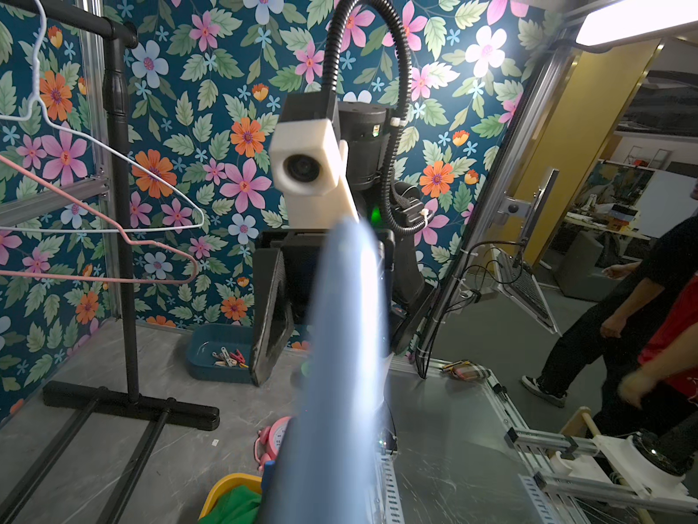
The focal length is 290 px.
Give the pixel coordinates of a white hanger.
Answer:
(92, 230)

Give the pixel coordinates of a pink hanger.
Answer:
(46, 276)

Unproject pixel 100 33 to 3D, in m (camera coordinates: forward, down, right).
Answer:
(0.343, -0.276, -0.322)

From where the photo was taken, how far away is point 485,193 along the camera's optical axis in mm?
864

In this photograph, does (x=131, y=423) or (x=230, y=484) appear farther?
(x=131, y=423)

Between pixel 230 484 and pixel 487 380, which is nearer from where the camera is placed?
pixel 230 484

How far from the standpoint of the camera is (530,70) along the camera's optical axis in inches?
30.00

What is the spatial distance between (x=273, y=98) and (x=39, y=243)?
62.7cm

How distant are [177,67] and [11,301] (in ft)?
2.017

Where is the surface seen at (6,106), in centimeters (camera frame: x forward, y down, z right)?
(46.7, -26.9, -63.1)

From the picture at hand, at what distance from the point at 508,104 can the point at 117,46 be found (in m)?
0.832

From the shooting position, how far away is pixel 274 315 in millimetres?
182

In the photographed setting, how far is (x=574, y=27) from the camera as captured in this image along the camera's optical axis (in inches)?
26.73

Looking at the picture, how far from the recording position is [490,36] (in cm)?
72.3

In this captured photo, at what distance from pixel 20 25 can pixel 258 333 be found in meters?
0.772

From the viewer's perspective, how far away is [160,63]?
672mm

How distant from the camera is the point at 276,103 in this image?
730 millimetres

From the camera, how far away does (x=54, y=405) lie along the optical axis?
1.931 ft

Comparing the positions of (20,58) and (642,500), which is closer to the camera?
(20,58)
